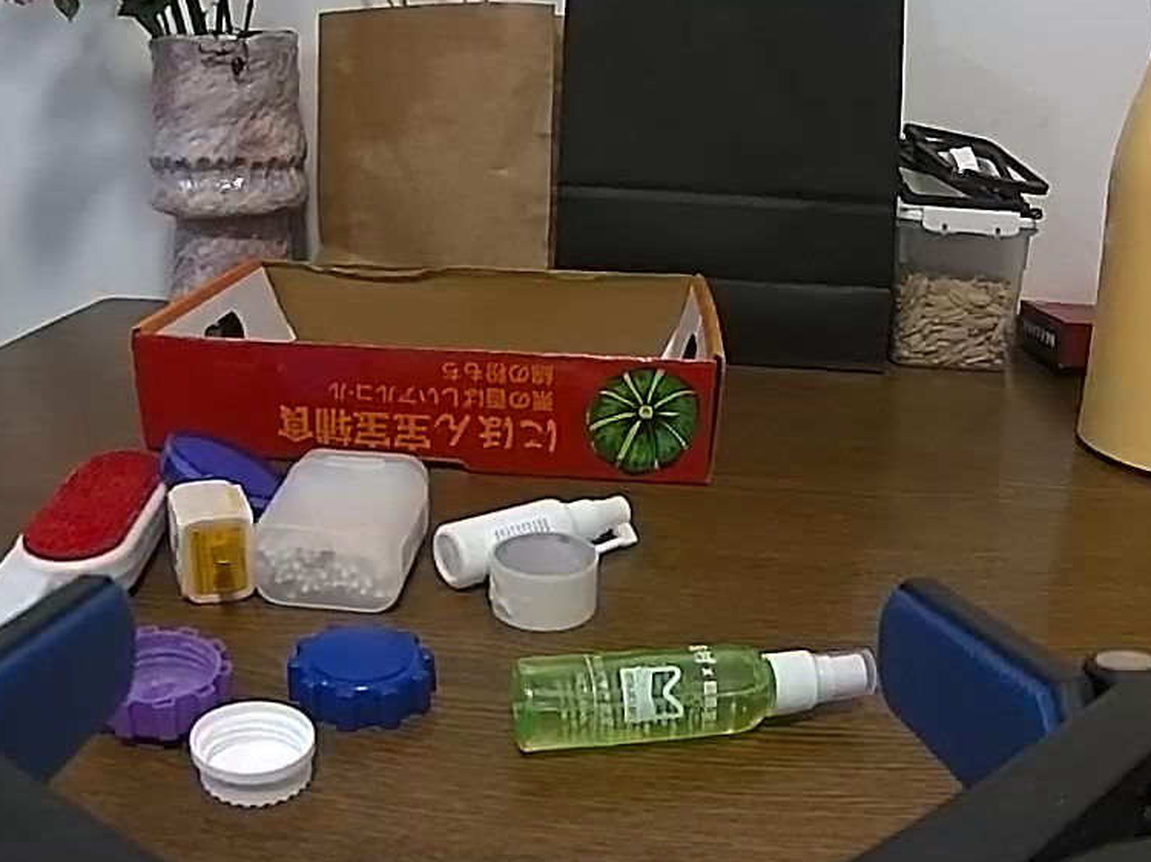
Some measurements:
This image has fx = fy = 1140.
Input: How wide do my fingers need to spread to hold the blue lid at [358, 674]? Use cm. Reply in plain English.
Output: The estimated width of the blue lid at [358, 674] is 5.4 cm.
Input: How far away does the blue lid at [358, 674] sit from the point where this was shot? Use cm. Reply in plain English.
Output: Relative to the camera, the blue lid at [358, 674] sits at a depth of 39.3 cm.
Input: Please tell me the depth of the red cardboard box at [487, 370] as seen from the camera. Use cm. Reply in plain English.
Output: The depth of the red cardboard box at [487, 370] is 61.5 cm.
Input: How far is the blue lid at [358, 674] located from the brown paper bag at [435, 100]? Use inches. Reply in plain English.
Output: Measured point to point, the blue lid at [358, 674] and the brown paper bag at [435, 100] are 23.9 in apart.
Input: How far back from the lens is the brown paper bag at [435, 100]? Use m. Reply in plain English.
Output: Relative to the camera, the brown paper bag at [435, 100] sits at a depth of 0.919 m.
